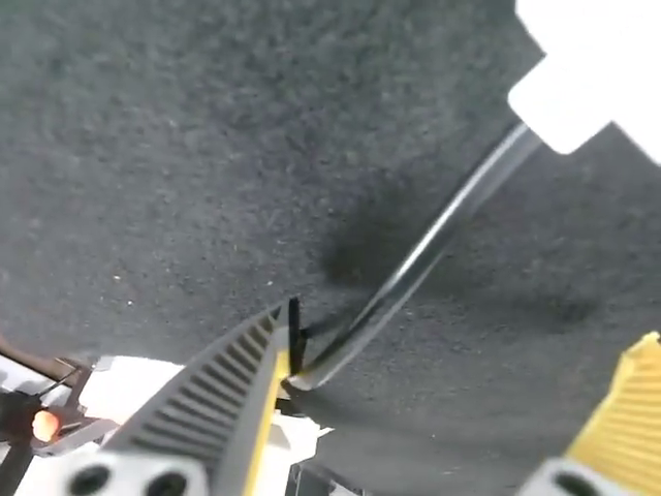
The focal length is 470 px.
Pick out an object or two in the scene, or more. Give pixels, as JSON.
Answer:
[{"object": "black cord", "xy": [413, 280]}]

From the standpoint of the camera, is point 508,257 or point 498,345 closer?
point 508,257

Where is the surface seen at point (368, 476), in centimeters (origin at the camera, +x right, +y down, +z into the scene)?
(2.9, 14.0, 28.3)

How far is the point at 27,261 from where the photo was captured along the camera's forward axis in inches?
5.92

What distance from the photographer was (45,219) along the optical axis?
0.132 m

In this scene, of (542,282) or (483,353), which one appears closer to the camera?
(542,282)

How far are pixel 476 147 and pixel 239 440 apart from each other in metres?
0.070

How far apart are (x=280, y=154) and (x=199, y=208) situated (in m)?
0.029

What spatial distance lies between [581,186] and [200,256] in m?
0.095

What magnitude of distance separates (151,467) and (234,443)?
0.015 m

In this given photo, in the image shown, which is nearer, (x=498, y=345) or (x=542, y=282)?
(x=542, y=282)

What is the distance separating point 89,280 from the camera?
0.152 meters

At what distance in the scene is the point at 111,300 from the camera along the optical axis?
0.520 ft

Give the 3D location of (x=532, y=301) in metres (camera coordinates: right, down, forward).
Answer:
(0.056, 0.015, 0.125)

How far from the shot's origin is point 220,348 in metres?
0.102

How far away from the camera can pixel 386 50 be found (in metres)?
0.080

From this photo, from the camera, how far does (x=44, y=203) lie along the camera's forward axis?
12.6 centimetres

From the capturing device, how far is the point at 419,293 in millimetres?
131
